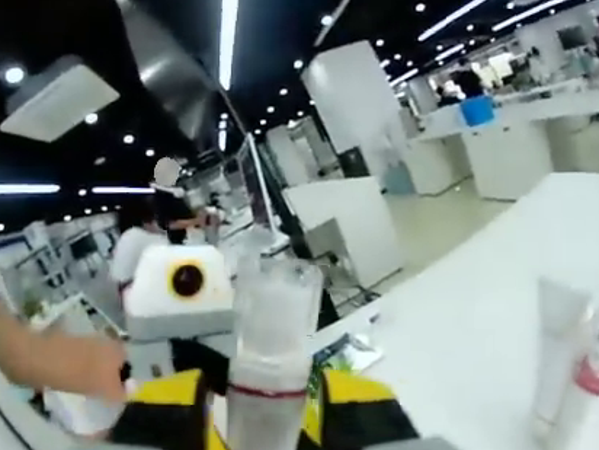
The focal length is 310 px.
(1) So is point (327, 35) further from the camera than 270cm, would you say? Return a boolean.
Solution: true
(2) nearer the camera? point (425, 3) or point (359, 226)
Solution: point (359, 226)
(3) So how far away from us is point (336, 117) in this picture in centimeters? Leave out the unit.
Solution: 454
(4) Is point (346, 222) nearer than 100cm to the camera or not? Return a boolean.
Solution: false
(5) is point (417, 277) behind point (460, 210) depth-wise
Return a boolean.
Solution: false
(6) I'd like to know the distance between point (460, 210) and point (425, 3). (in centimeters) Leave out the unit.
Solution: 345
